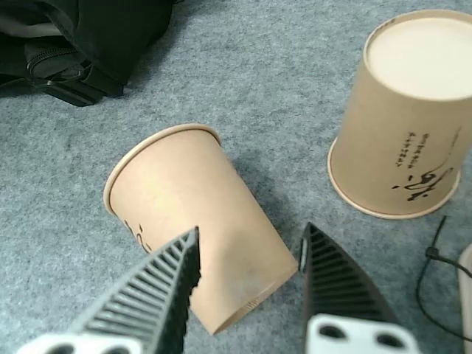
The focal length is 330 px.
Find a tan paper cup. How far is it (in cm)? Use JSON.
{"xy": [175, 184], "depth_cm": 16.1}
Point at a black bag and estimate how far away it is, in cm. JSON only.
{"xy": [76, 49], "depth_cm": 25.9}
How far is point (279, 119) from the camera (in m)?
0.252
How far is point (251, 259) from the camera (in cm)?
15.1
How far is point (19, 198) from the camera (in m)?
0.266
